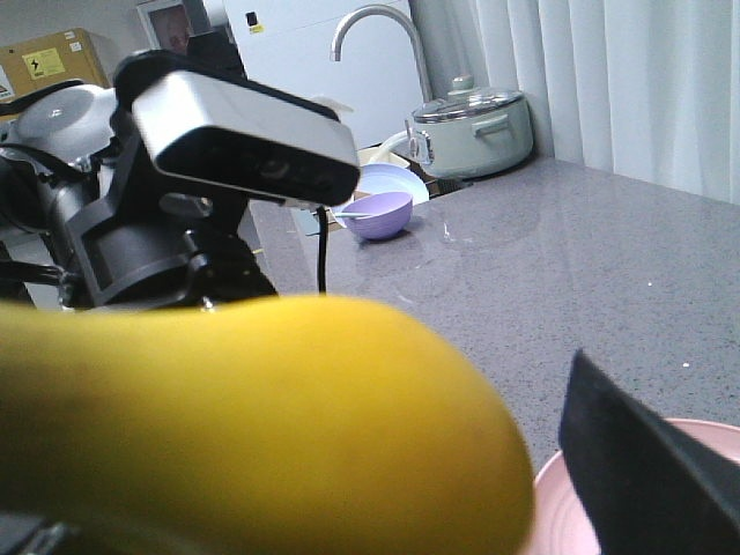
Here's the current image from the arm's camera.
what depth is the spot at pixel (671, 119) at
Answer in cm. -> Roughly 84.8 cm
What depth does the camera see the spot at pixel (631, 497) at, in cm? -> Roughly 8.9 cm
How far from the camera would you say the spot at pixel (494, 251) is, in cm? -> Roughly 83.2 cm
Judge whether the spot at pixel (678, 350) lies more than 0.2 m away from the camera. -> Yes
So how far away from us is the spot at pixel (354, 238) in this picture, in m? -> Roughly 1.024 m
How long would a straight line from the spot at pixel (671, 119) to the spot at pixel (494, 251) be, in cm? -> Roughly 32.8 cm
